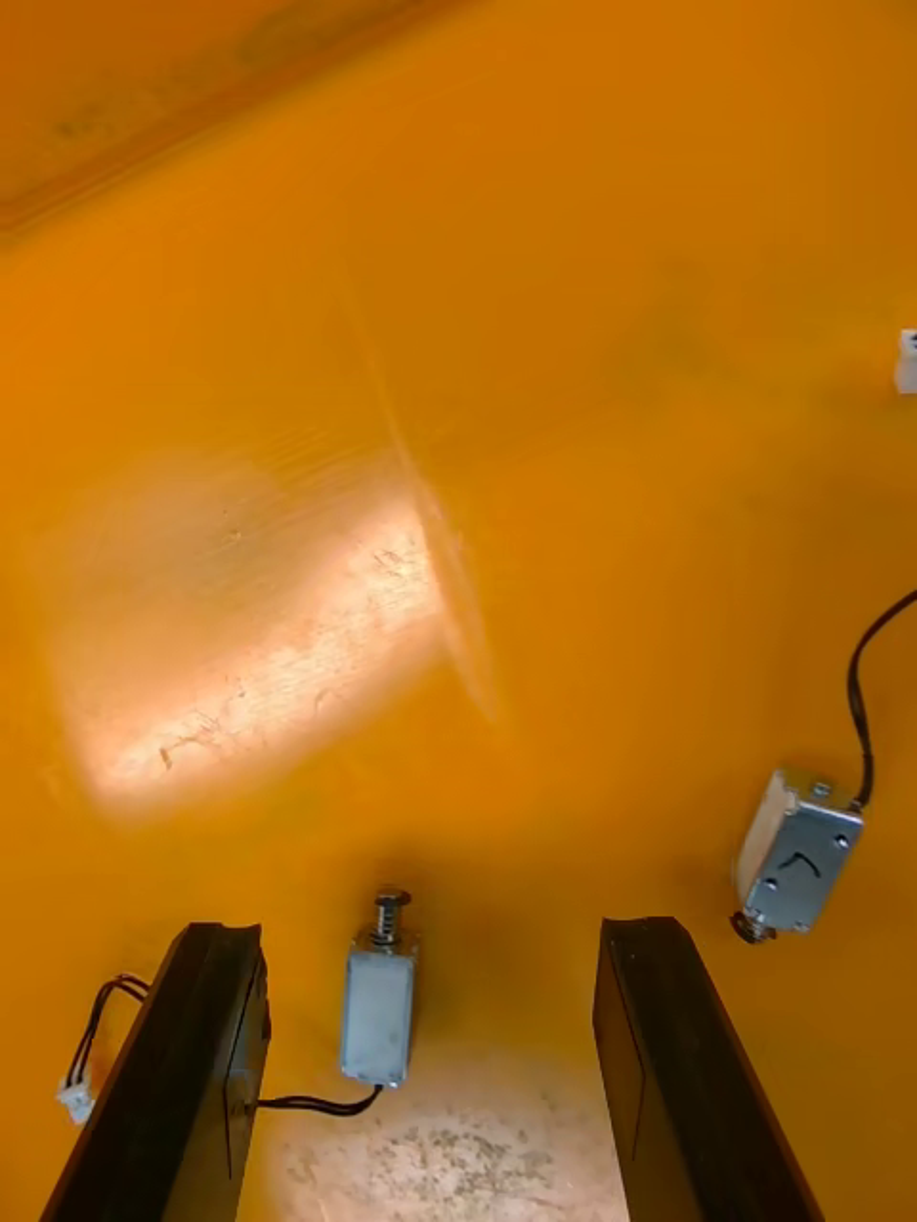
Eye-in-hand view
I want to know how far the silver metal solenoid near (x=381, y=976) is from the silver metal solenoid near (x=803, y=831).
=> Approximately 0.068 metres.
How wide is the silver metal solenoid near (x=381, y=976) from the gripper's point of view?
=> Approximately 0.011 metres.
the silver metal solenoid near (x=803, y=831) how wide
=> Approximately 0.014 metres.
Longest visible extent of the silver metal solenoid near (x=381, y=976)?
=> Approximately 0.030 metres.
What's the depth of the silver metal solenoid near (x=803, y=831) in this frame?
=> Approximately 0.103 metres.
